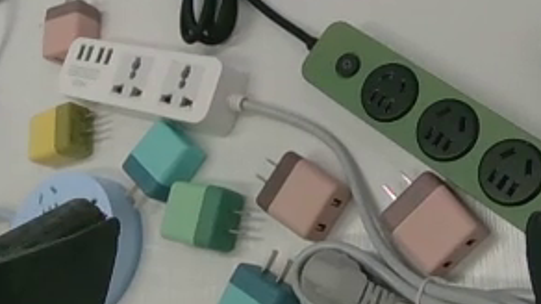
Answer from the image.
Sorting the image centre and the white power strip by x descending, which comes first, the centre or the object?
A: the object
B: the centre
B
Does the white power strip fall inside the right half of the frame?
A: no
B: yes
A
